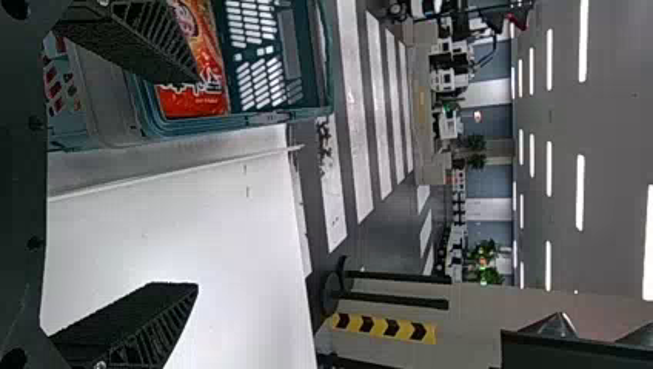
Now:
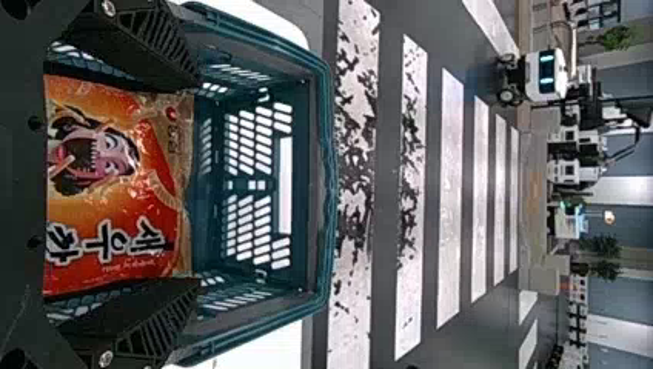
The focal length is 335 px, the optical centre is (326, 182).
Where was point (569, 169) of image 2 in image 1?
[446, 78]
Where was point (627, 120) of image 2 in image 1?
[487, 29]
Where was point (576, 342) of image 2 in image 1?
[459, 222]
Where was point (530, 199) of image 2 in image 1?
[419, 107]
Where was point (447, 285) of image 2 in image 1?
[362, 187]
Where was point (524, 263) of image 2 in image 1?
[418, 164]
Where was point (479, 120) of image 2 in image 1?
[372, 36]
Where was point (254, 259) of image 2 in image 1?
[273, 102]
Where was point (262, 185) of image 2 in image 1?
[270, 49]
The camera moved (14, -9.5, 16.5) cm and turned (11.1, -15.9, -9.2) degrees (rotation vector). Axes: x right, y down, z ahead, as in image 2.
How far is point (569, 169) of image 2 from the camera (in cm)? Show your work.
Match in image 1: (446, 78)
Lens distortion: small
With the camera's turn undone = (446, 78) rotated by (-11.1, 15.9, 9.2) degrees = (571, 166)
Shift in y = 166 - 169 = -3 px, too small to triangulate
Estimated depth ≈ 738.4 cm
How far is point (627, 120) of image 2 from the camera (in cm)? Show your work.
Match in image 1: (487, 29)
Lens distortion: small
With the camera's turn undone = (487, 29) rotated by (-11.1, 15.9, 9.2) degrees = (628, 118)
Shift in y = 118 - 120 = -2 px, too small to triangulate
Estimated depth ≈ 884.2 cm
